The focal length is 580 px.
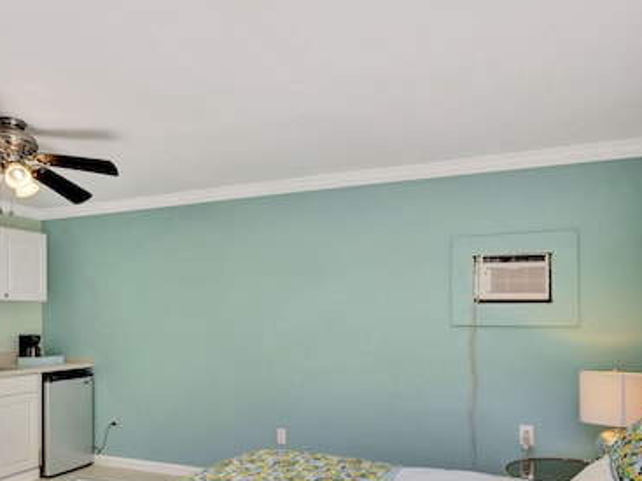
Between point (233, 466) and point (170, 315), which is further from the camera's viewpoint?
point (170, 315)

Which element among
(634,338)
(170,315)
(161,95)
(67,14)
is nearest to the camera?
(67,14)

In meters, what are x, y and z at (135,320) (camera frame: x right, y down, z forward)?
(-1.65, 0.72, 5.00)

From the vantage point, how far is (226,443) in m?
4.56

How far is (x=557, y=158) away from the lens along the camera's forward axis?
3.77 meters

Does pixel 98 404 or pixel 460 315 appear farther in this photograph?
pixel 98 404

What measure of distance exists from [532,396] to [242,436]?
2204 mm

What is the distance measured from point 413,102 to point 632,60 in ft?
3.03

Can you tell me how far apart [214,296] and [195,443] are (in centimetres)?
123

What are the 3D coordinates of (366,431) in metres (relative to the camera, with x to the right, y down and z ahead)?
(0.32, 1.38, 4.12)

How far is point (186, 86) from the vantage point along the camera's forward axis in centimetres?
262

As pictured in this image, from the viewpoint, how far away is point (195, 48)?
2.24 meters

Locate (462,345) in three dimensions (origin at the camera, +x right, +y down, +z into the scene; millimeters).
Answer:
(953, 716, 3928)

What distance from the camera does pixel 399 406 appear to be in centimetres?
405

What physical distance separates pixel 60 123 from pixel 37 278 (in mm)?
2620

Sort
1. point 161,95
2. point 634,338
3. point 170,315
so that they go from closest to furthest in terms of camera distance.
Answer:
point 161,95
point 634,338
point 170,315

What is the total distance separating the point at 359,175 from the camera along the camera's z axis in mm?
4265

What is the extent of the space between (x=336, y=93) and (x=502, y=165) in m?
1.61

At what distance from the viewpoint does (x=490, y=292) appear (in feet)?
12.8

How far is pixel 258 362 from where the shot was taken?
4.51 meters

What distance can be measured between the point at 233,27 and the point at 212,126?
3.77 feet

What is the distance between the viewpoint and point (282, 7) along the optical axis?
78.0 inches
